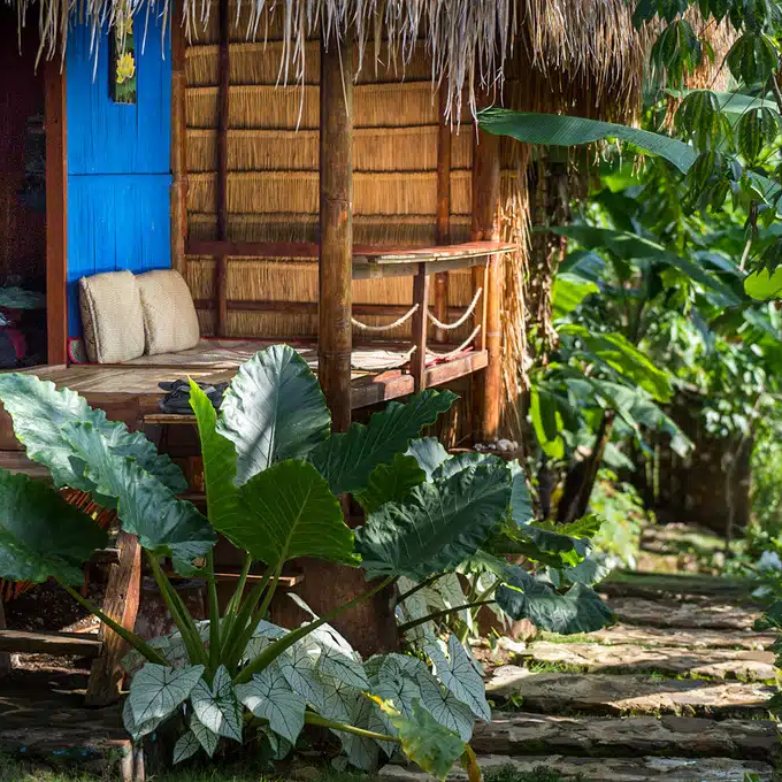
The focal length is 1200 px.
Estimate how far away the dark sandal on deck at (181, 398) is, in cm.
477.3
